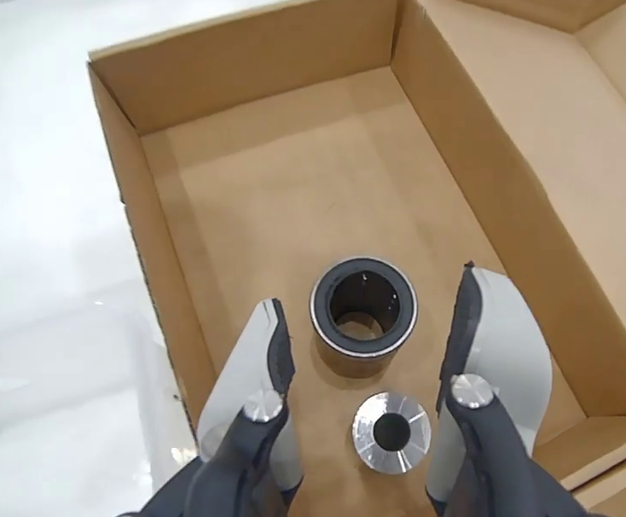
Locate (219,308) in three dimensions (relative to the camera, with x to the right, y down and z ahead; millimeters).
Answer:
(-58, 31, 266)

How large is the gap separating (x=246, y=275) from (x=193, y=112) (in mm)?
133

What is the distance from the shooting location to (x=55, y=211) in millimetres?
311

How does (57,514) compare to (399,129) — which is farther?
(399,129)

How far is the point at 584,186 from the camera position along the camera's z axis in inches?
8.81

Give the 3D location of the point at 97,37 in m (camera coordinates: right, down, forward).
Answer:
(-0.174, -0.179, 0.375)

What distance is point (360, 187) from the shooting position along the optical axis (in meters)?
0.295

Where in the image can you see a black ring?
[363, 349]

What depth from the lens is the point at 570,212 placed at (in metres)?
0.207

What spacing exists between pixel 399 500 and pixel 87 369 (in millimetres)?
200

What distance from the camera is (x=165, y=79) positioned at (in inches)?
11.59

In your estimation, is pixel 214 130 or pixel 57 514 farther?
pixel 214 130

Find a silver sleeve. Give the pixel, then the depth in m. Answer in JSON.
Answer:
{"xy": [368, 437], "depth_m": 0.183}

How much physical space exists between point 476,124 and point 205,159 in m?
0.188

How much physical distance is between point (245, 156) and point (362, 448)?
21.8cm

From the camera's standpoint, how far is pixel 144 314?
0.901ft

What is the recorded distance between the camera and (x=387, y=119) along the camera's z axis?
31.7 centimetres

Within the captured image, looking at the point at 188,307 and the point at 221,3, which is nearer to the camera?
the point at 188,307

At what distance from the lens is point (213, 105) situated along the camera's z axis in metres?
0.323
